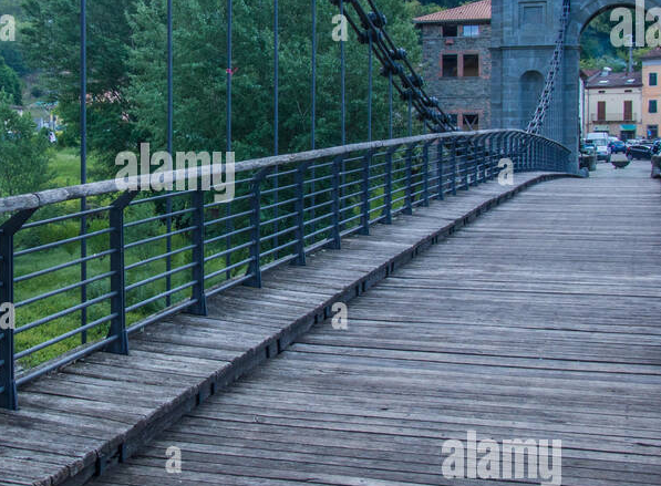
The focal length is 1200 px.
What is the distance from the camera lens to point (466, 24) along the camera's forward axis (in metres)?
62.7

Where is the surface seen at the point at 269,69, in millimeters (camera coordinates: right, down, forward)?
(-1592, -4531, 31273)

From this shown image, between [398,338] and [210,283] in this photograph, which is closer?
[398,338]

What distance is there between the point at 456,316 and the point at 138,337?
109 inches

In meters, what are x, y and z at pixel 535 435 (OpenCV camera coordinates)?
(0.87, 0.83, 5.32)

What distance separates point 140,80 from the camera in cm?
3522

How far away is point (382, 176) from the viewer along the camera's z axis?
1495 cm

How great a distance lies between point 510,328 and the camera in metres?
7.93

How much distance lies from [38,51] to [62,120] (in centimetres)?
317

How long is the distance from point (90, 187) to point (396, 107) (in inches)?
1244

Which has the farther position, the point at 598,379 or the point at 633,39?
the point at 633,39

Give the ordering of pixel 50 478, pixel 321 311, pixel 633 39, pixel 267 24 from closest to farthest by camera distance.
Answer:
pixel 50 478
pixel 321 311
pixel 267 24
pixel 633 39

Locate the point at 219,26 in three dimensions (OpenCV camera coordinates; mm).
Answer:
(-2835, -5570, 30622)

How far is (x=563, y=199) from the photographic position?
18.9m

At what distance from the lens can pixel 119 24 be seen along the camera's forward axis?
42789mm

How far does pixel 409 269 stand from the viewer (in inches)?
416

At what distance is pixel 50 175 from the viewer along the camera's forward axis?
4521 centimetres

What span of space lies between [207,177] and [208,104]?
2510 cm

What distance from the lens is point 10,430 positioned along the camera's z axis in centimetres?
443

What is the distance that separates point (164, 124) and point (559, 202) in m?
15.9

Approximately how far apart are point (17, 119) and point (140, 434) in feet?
131

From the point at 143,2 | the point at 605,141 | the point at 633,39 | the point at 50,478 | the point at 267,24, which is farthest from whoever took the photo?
the point at 605,141

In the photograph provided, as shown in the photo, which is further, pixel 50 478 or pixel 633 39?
pixel 633 39
